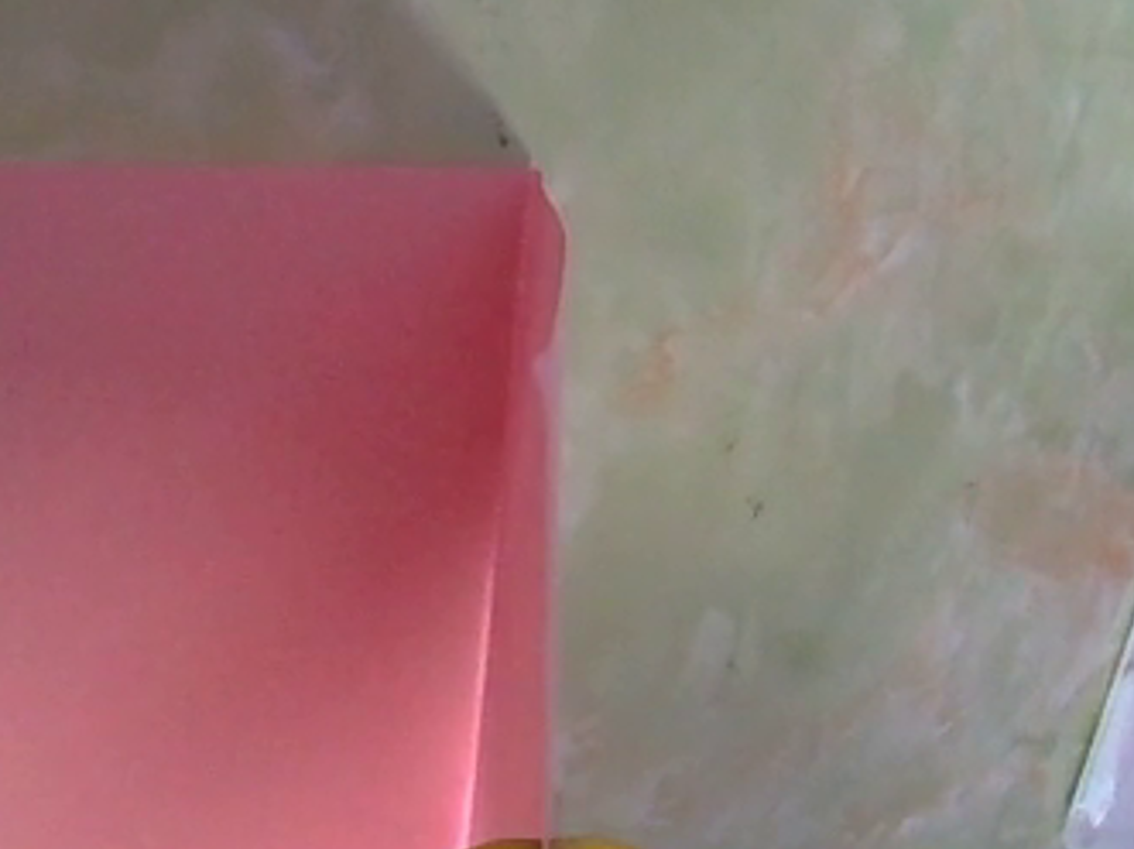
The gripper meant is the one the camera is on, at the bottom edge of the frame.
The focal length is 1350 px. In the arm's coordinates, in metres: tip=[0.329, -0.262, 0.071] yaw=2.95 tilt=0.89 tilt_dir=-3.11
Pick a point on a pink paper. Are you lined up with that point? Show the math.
Pink paper: at (63, 528)
Spot straight below the gripper: (119, 595)
Error right in the picture ≈ -0.004 m
Error up in the picture ≈ 0.008 m
Picture right, in the arm's axes = (cos(yaw), sin(yaw)) = (cos(2.95), sin(2.95)) = (-0.982, 0.190)
Picture up, in the arm's axes = (-sin(yaw), cos(yaw)) = (-0.190, -0.982)
Move = error right * picture right + error up * picture up = -0.004 * (-0.982, 0.190) + 0.008 * (-0.190, -0.982) = (0.002, -0.009) m
Goal = tip + move = (0.329, -0.262) + (0.002, -0.009) = (0.331, -0.271) m
Distance to move = sqrt(0.002^2 + (-0.009)^2) = 0.009 m
Lined up (within 0.02 m)? 0.009 < 0.02, so yes
